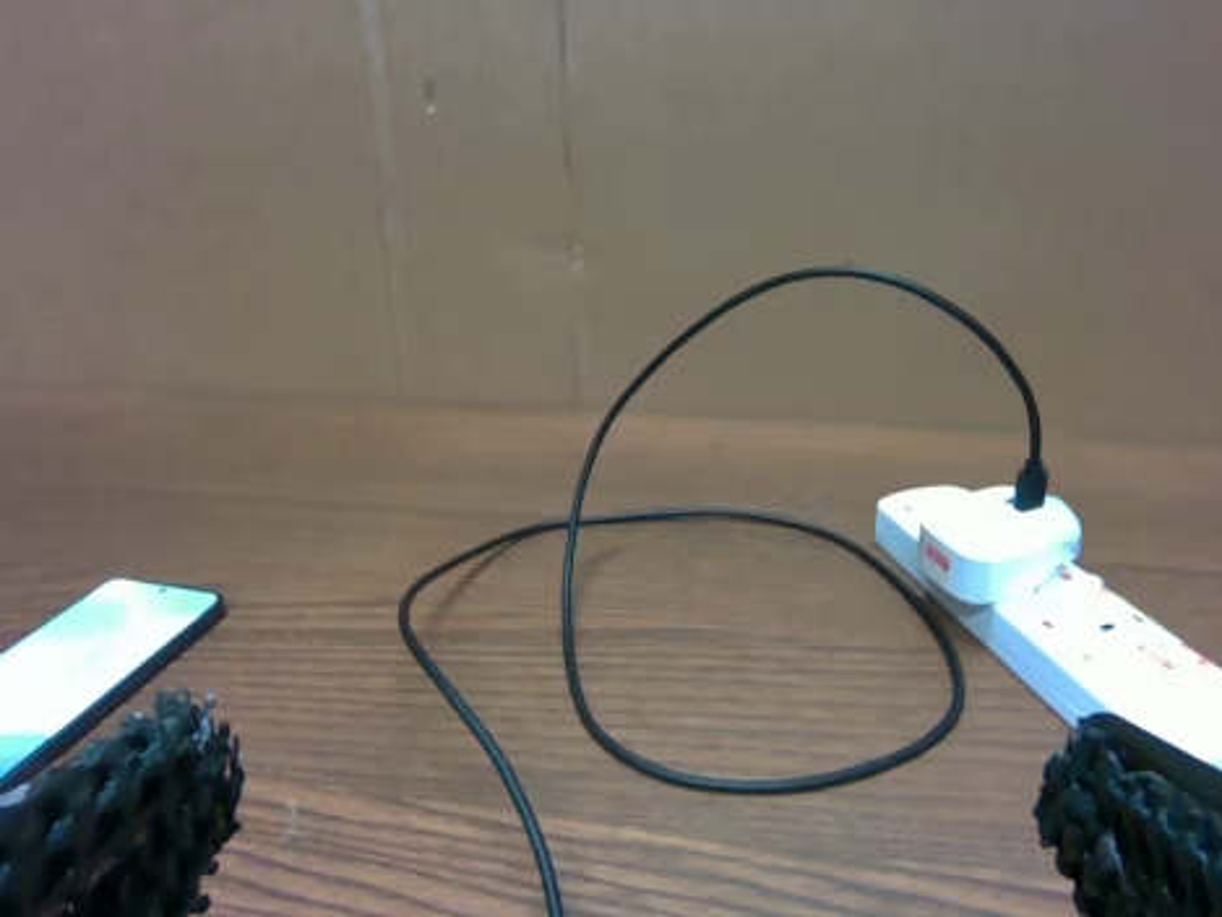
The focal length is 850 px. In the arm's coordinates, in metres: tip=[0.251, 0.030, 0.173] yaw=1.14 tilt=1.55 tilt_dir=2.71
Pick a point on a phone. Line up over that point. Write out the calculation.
Phone: pixel (16, 712)
Spot straight below the gripper: below the image
Error right in the image ~ -0.277 m
Error up in the image ~ 0.198 m
Image right, in the arm's axes = (cos(yaw), sin(yaw)) = (cos(1.14), sin(1.14)) = (0.418, 0.909)
Image up, in the arm's axes = (-sin(yaw), cos(yaw)) = (-0.909, 0.418)
Move = error right * image right + error up * image up = -0.277 * (0.418, 0.909) + 0.198 * (-0.909, 0.418) = (-0.296, -0.169) m
Target = tip + move = (0.251, 0.030) + (-0.296, -0.169) = (-0.045, -0.139) m
Distance to move = sqrt((-0.296)**2 + (-0.169)**2) = 0.341 m
Lined up already (within 0.02 m)? 0.341 >= 0.02, so no
